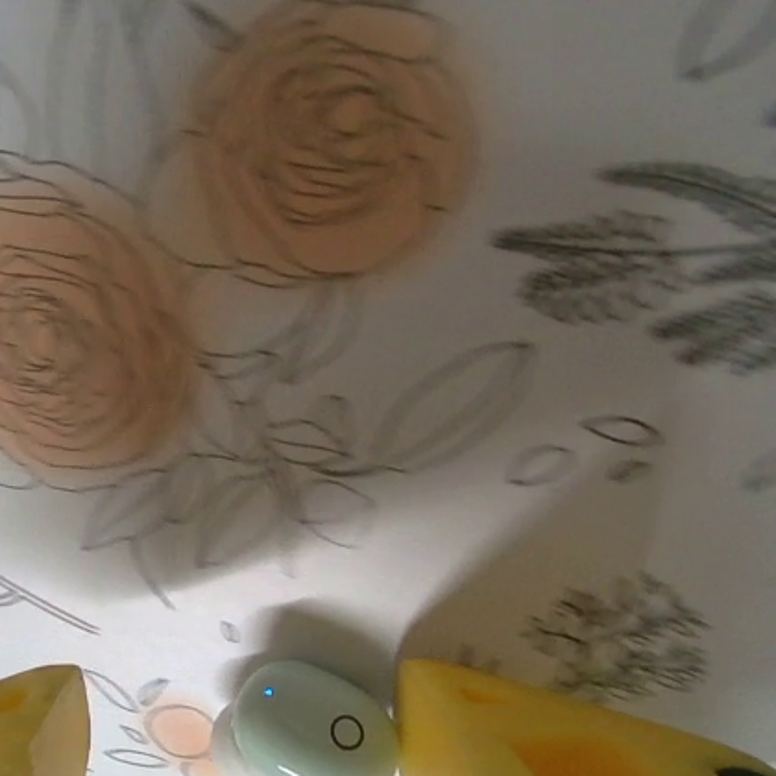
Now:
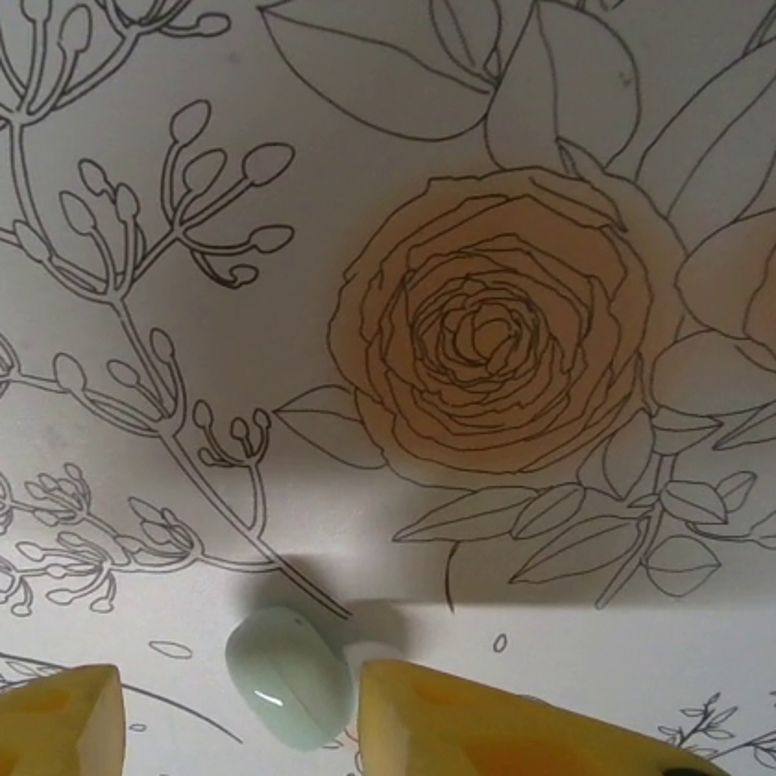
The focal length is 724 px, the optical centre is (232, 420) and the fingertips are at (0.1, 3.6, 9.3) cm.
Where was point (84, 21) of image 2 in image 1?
out of view
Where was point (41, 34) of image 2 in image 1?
out of view
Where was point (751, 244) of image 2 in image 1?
[183, 174]
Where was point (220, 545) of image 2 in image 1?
out of view
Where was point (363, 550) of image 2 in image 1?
[70, 565]
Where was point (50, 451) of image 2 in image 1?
out of view
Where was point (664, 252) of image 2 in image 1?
[119, 212]
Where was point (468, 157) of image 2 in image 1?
out of view
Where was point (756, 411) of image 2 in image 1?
[292, 331]
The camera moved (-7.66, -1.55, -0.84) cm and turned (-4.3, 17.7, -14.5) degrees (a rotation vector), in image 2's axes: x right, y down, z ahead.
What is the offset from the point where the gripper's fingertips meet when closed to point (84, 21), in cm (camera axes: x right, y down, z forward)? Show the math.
In image 1: out of view, so can't triangulate
Depth by eye ≈ 7.8 cm
Right of the camera = (x − centre x) × depth / focal length = (84 − 232) × 7.8 / 724 = -1.6 cm
Down from the camera = (y − centre y) × depth / focal length = (21 − 420) × 7.8 / 724 = -4.3 cm
From the fingertips = (right, down, depth) − fingertips = (-1.6, -4.3, 7.8) − (0.1, 3.6, 9.3) = (-1.7, -7.9, -1.5) cm
Would closing now pinch that exact spot? no
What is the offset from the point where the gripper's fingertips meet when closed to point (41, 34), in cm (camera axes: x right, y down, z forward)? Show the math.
In image 1: out of view, so can't triangulate
Depth by eye ≈ 8.0 cm
Right of the camera = (x − centre x) × depth / focal length = (41 − 232) × 8.0 / 724 = -2.1 cm
Down from the camera = (y − centre y) × depth / focal length = (34 − 420) × 8.0 / 724 = -4.3 cm
From the fingertips = (right, down, depth) − fingertips = (-2.1, -4.3, 8.0) − (0.1, 3.6, 9.3) = (-2.2, -7.9, -1.3) cm
Would closing now pinch that exact spot? no
